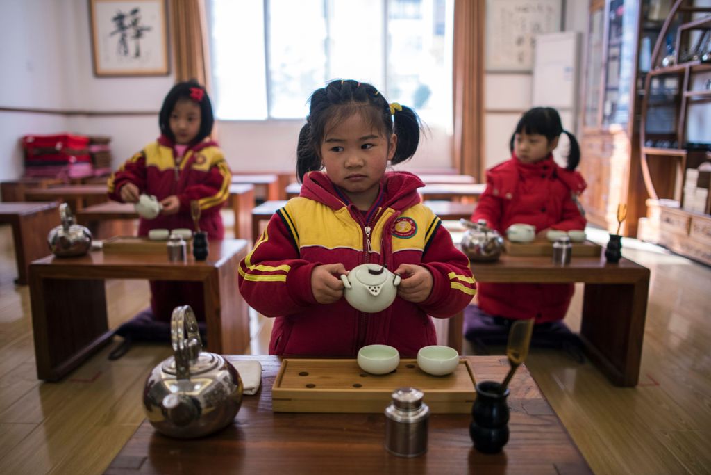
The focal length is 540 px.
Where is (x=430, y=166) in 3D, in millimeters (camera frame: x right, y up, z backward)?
(932, 884, -6773)

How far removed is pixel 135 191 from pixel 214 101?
15.0 ft

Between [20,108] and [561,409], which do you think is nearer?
[561,409]

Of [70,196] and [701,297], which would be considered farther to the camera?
[70,196]

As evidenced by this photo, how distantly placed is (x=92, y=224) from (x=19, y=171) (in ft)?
6.96

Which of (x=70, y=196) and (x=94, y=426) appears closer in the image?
(x=94, y=426)

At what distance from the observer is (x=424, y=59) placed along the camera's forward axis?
662 cm

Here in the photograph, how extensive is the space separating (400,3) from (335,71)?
1.11m

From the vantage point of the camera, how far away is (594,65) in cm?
558

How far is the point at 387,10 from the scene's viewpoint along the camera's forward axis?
643 cm

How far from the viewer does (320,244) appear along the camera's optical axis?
45.1 inches

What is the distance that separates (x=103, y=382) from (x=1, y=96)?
170 inches

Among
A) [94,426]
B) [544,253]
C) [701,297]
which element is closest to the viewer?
[94,426]

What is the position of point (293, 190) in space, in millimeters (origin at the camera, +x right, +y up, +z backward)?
(-471, 352, -4109)

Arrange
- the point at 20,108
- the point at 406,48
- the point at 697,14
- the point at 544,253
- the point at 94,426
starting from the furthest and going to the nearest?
the point at 406,48, the point at 20,108, the point at 697,14, the point at 544,253, the point at 94,426

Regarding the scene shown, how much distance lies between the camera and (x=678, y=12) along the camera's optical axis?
13.9ft

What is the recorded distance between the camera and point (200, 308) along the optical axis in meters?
2.56

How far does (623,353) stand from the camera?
82.2 inches

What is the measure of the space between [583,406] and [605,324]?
0.46 m

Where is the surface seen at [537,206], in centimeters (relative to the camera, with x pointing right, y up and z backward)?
(80, 14, -239)

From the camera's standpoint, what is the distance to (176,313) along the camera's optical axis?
2.50 ft

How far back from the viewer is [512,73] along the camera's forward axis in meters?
6.42

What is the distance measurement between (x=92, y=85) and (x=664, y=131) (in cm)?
610
